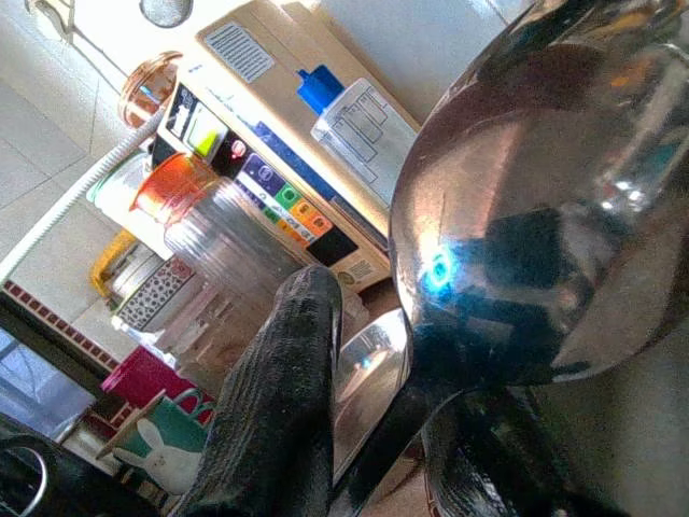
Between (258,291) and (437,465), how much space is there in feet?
1.291

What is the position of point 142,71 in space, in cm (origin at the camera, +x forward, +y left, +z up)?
(50.5, 23.6, 21.5)

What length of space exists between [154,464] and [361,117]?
42.4 centimetres

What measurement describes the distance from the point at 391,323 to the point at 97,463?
0.394 meters

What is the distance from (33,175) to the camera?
0.850 m

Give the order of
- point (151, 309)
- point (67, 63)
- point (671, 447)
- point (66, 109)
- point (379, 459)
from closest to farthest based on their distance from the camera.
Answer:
point (379, 459) → point (671, 447) → point (151, 309) → point (67, 63) → point (66, 109)

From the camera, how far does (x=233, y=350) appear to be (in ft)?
1.466

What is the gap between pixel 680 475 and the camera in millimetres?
271

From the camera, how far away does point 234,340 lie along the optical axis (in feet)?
1.474

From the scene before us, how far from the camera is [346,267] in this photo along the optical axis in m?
0.442

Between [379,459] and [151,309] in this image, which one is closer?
[379,459]

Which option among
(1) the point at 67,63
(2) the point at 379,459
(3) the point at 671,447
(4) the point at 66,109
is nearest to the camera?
(2) the point at 379,459

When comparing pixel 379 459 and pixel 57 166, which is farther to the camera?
pixel 57 166

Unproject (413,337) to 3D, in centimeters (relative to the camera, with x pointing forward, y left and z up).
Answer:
(7.1, -1.1, -1.4)

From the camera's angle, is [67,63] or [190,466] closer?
[190,466]

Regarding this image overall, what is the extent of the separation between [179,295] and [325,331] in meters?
0.420

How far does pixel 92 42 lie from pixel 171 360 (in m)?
0.524

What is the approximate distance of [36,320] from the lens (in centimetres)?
79.5

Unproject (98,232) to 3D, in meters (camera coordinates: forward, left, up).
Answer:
(0.894, 0.509, 0.047)

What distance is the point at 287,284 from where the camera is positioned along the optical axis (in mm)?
96

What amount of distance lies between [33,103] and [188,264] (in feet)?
2.370

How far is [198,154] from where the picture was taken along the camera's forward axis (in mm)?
447

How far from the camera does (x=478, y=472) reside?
0.062m
